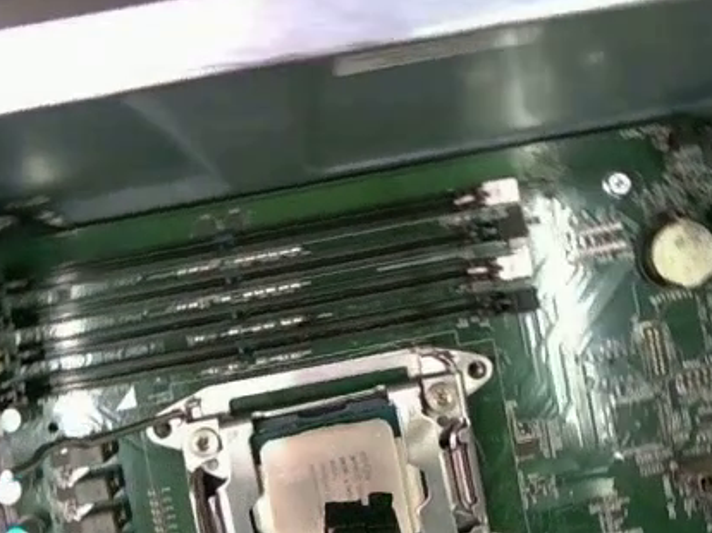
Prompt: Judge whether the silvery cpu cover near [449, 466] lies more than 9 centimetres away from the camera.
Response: Yep.

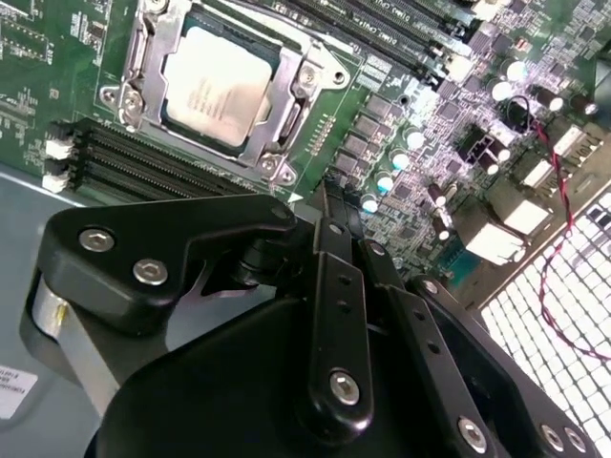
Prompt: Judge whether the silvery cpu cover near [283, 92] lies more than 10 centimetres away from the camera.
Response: Yep.

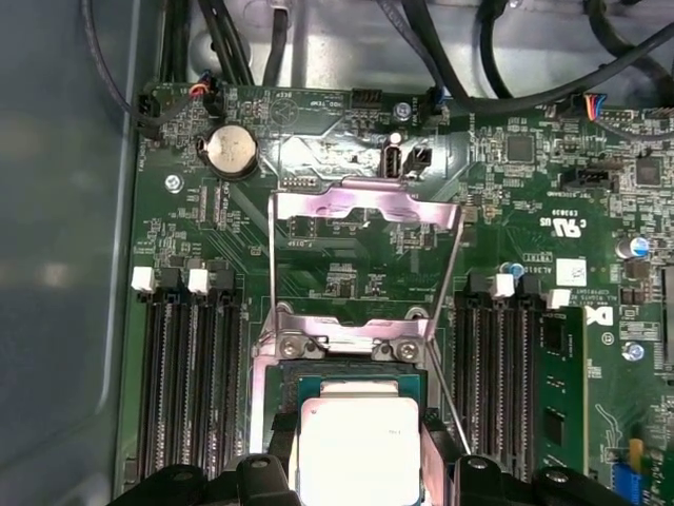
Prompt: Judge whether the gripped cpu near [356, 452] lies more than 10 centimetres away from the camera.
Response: Yep.

